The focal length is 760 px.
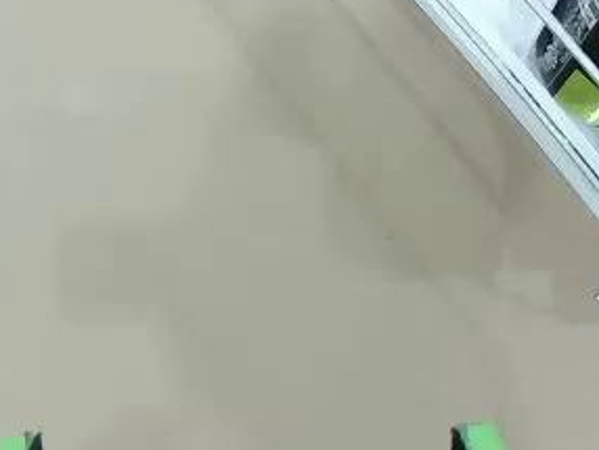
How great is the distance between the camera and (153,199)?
0.273 meters

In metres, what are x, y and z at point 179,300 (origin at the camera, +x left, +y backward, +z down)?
(0.043, -0.266, 0.027)

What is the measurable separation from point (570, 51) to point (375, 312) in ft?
0.362

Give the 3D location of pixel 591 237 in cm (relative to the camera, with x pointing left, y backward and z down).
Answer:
(-10.7, -26.2, 0.5)

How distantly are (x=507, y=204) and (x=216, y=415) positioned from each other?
128 millimetres

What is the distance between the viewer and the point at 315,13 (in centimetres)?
28.0

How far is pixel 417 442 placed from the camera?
0.255 meters

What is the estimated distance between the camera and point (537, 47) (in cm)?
25.6

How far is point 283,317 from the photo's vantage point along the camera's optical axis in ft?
0.865

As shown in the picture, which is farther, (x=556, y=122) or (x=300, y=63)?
(x=300, y=63)

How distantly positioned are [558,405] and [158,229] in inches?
6.21

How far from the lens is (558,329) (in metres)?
0.258

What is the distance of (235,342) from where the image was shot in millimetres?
263

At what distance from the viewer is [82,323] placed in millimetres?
267

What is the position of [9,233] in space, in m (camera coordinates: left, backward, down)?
(0.110, -0.273, 0.004)

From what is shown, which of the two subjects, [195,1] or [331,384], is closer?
[331,384]

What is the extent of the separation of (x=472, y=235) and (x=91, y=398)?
0.149 m

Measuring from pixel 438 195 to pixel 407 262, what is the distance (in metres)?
0.027

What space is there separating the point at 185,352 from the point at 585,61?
0.541 ft

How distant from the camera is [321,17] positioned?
0.280m

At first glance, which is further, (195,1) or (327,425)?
(195,1)
